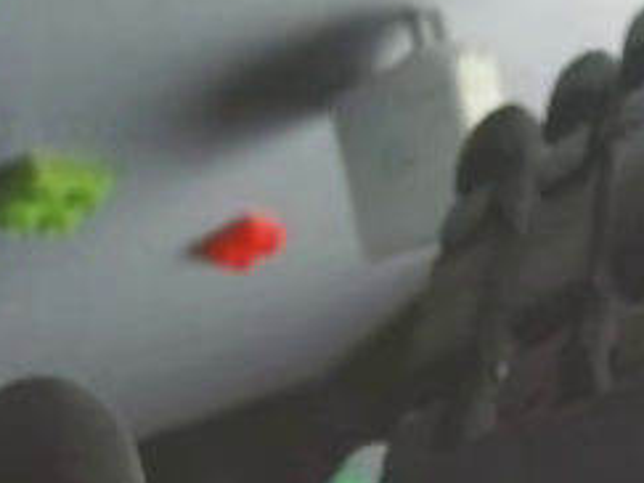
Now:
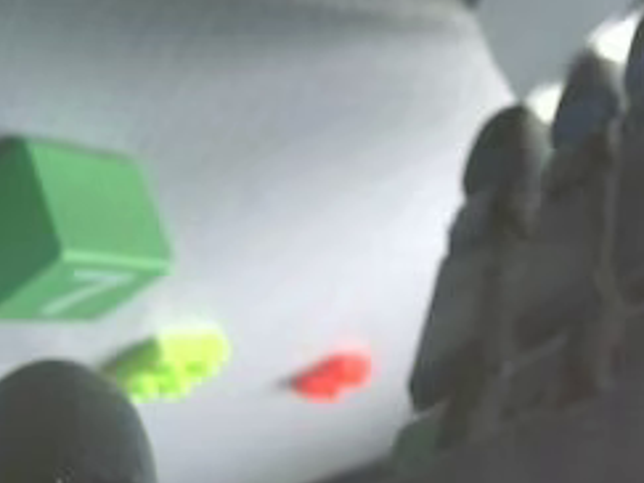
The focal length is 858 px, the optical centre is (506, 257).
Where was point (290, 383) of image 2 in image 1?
[199, 249]
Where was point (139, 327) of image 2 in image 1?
[8, 144]
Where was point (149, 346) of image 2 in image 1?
[22, 167]
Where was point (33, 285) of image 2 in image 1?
out of view
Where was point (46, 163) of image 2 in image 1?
out of view
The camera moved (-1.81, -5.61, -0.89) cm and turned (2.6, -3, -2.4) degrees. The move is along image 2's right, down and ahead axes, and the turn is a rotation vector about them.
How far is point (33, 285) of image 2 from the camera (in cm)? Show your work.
Match in image 1: out of view, so can't triangulate
Estimated depth ≈ 17.3 cm
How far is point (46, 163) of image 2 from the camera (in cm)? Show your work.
Match in image 1: out of view, so can't triangulate
Estimated depth ≈ 17.7 cm
